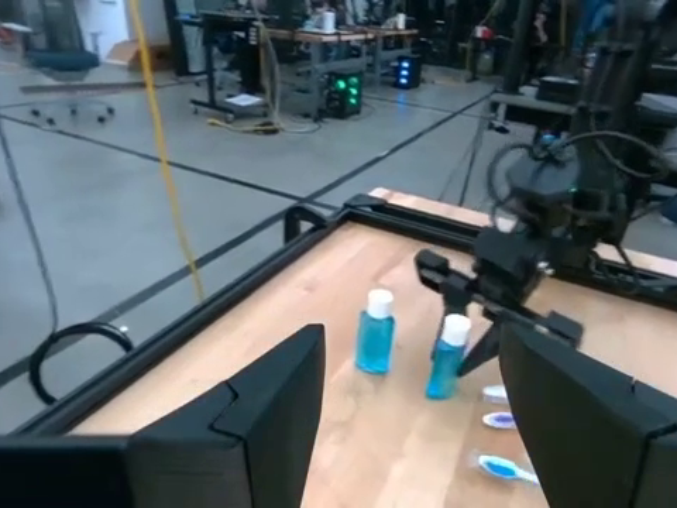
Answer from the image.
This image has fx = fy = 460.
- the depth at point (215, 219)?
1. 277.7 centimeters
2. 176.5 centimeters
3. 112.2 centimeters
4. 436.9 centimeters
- 1
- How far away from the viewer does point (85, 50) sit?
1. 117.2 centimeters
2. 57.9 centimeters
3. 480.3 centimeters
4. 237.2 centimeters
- 3
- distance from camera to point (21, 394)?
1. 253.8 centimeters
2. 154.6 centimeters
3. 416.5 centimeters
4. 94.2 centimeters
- 2
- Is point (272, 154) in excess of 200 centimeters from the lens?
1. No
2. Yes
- 2
